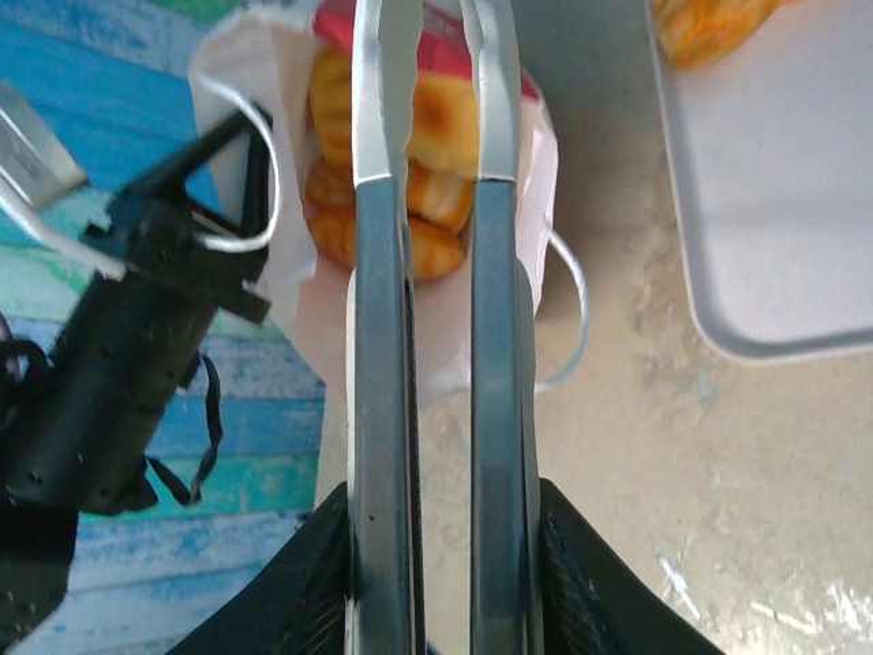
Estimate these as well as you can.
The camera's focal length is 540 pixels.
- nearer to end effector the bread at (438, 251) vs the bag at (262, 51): bag
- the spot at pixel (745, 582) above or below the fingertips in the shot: below
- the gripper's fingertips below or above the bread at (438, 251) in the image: below
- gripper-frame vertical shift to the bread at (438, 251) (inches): down: 2.7
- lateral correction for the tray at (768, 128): right
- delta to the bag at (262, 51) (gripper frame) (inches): left: 3.7, up: 2.8 and forward: 9.1
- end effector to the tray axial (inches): 8.1
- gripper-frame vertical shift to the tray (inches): up: 1.5
